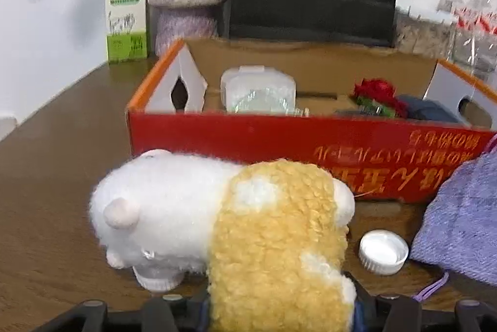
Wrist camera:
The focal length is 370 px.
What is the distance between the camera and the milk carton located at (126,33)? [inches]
21.7
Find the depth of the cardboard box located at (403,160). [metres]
0.244
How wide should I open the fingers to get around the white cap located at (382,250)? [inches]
1.2
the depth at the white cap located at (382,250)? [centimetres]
21.6
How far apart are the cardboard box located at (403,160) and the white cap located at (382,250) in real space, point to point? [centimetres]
6.8
